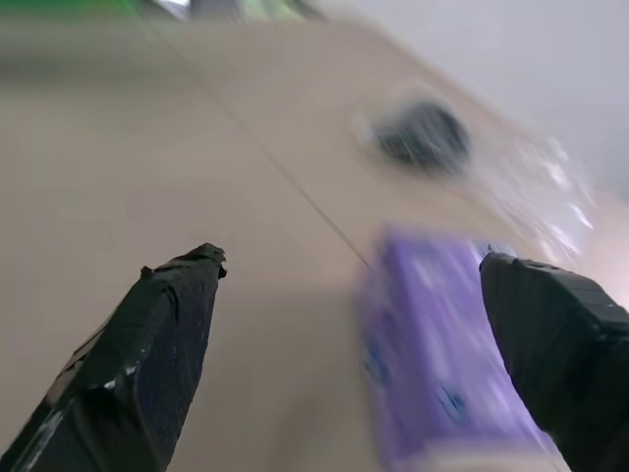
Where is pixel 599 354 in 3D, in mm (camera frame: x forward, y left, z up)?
(61, -46, -19)

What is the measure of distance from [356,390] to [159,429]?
0.591 ft

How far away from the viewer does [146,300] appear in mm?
68

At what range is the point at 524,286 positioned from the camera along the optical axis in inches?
3.16

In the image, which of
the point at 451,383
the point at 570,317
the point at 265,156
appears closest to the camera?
the point at 570,317

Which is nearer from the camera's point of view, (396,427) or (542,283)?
(542,283)

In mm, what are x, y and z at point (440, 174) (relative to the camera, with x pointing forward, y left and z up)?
(383, -129, 63)

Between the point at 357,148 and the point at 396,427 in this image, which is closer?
the point at 396,427

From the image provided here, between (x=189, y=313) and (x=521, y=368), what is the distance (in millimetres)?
69

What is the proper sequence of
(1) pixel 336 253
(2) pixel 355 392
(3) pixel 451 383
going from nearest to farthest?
(3) pixel 451 383
(2) pixel 355 392
(1) pixel 336 253

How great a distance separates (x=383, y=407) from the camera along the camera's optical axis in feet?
0.709

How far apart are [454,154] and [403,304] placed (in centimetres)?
23.1

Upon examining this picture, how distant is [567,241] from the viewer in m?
0.363

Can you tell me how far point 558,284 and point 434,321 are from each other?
0.438ft

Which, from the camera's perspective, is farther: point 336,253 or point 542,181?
point 542,181

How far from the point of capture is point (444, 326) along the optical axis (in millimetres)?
198

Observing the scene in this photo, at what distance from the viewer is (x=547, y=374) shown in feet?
0.238

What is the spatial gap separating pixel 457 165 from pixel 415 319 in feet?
0.767

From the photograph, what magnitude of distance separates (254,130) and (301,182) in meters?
0.088

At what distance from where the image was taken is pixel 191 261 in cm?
9.0

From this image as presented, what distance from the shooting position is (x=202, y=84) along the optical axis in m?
0.442

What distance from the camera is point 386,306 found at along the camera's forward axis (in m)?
0.228

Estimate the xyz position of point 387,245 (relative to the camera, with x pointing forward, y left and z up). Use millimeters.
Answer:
(236, -47, -5)
